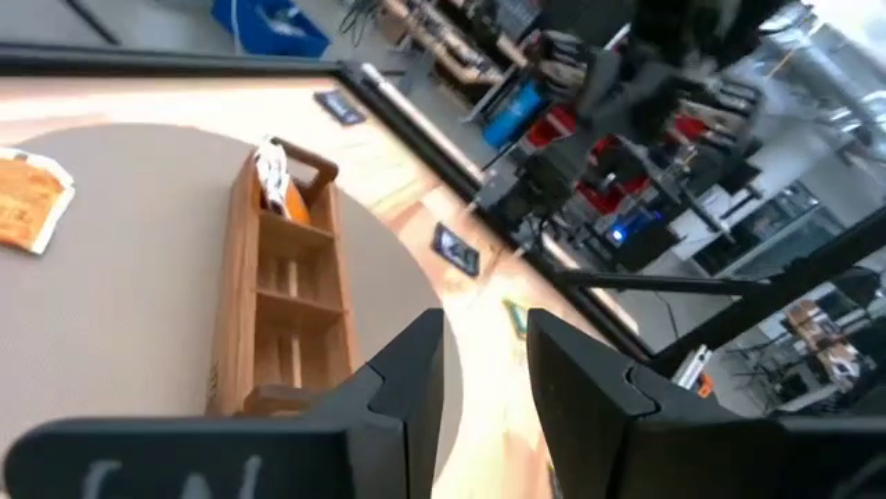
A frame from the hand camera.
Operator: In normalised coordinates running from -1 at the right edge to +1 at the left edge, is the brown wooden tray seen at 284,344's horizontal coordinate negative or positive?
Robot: Positive
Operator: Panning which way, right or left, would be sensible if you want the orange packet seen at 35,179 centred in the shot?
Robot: Left
